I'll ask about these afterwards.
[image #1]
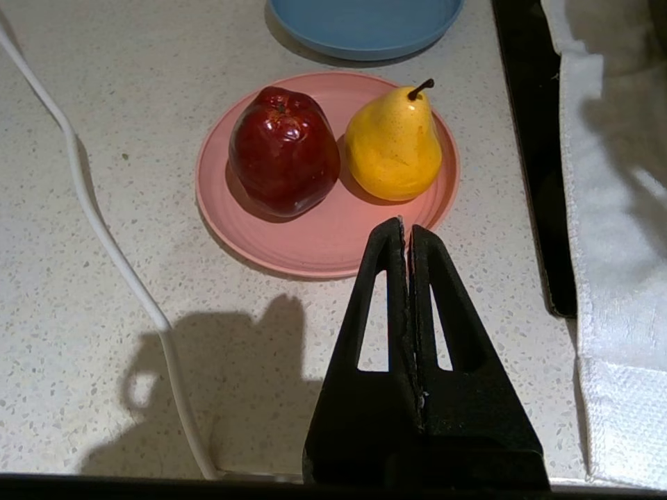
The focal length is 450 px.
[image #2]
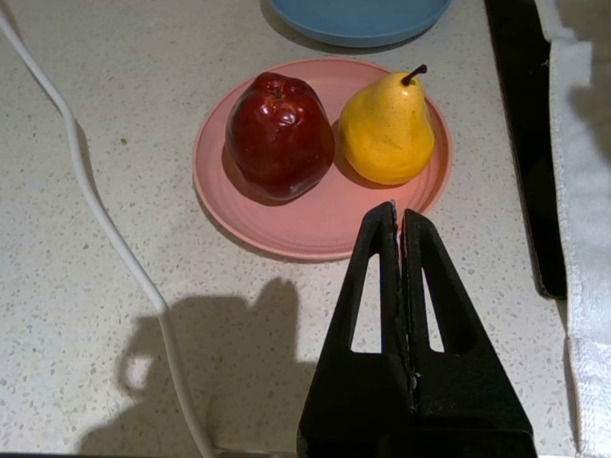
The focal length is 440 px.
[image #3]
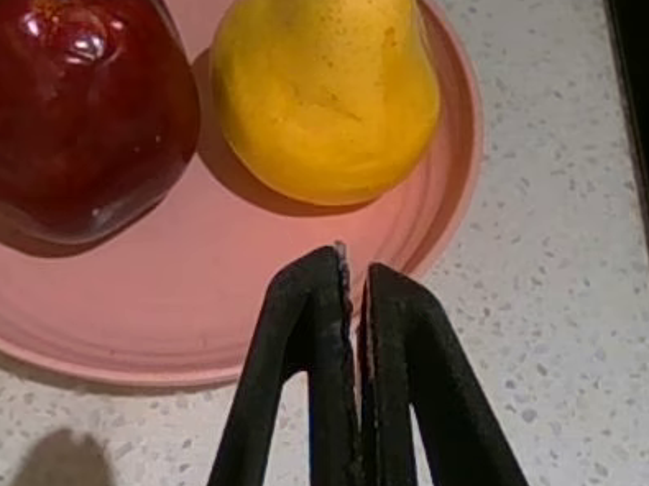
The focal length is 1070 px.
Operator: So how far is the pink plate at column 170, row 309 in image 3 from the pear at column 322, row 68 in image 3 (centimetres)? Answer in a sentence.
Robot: The straight-line distance between the pink plate at column 170, row 309 in image 3 and the pear at column 322, row 68 in image 3 is 8.3 cm.
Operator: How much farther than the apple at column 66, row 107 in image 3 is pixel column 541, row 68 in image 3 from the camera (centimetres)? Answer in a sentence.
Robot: Pixel column 541, row 68 in image 3 is more remote from the camera than the apple at column 66, row 107 in image 3 by 12.5 cm.
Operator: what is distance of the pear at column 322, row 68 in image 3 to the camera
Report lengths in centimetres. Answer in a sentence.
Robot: The distance between the lens and the pear at column 322, row 68 in image 3 is 29.3 cm.
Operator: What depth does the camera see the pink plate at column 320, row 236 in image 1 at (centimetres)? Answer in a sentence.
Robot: Measured from the camera, the pink plate at column 320, row 236 in image 1 is 32.0 cm away.
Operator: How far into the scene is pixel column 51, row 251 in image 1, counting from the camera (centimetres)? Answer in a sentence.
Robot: The camera is separated from pixel column 51, row 251 in image 1 by 32.4 cm.
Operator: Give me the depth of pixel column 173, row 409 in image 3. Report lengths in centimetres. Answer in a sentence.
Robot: From where the picture was taken, pixel column 173, row 409 in image 3 is about 30.2 cm away.
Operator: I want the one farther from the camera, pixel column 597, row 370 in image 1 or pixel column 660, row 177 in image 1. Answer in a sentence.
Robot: As for pixel column 597, row 370 in image 1 and pixel column 660, row 177 in image 1, the farther away is pixel column 660, row 177 in image 1.
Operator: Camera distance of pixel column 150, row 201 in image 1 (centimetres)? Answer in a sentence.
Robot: The range from the camera to pixel column 150, row 201 in image 1 is 34.5 cm.
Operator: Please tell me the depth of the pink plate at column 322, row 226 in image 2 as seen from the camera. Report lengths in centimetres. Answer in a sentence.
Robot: The camera sees the pink plate at column 322, row 226 in image 2 at a depth of 31.7 cm.
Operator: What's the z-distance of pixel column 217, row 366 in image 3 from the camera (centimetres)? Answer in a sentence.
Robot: In camera coordinates, pixel column 217, row 366 in image 3 has a depth of 29.4 cm.
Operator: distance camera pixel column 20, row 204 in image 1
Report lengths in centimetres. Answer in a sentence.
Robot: Seen from the camera, pixel column 20, row 204 in image 1 lies at a depth of 34.5 cm.
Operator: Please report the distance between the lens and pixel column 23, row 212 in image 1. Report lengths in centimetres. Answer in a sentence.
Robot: Pixel column 23, row 212 in image 1 is at a depth of 34.1 cm.
